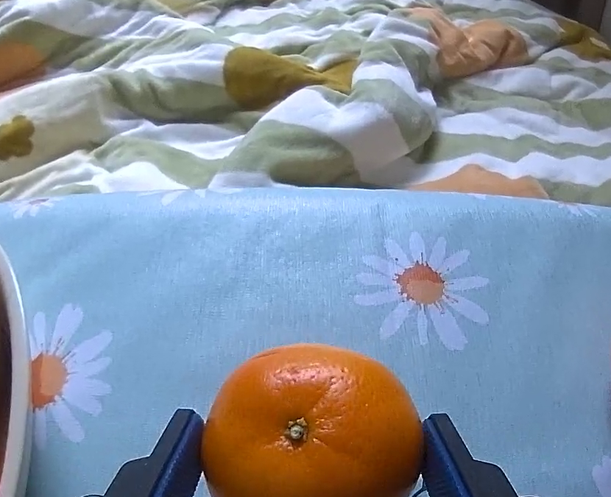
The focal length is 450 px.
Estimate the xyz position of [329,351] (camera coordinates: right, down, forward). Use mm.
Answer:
(6, 26, 114)

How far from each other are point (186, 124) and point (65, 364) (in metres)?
0.450

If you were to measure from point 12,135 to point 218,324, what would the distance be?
52.7cm

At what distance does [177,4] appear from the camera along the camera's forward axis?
0.746 metres

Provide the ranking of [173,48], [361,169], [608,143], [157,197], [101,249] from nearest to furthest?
1. [101,249]
2. [157,197]
3. [361,169]
4. [608,143]
5. [173,48]

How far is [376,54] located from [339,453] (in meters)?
0.557

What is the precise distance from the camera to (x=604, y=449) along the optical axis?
0.129m

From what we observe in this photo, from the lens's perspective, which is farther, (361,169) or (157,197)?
(361,169)

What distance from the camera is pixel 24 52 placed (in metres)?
0.591

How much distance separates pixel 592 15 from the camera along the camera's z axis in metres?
0.960

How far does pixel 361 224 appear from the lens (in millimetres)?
194

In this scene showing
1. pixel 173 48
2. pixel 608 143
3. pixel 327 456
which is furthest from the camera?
pixel 173 48

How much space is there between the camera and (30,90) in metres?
0.538

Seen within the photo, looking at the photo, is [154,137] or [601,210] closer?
[601,210]

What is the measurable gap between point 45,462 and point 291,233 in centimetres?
13.3

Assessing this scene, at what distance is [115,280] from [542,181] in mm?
431

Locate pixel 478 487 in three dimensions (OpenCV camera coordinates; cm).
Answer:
(3.5, 4.7, 7.7)

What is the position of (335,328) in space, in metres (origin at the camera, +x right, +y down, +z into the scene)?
(0.011, 0.029, 0.162)

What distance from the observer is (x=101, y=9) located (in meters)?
0.652

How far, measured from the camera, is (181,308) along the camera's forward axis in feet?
0.549

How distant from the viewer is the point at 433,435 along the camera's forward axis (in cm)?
10.0

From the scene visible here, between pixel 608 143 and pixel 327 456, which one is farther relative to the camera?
pixel 608 143

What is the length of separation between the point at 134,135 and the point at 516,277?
48.3 cm
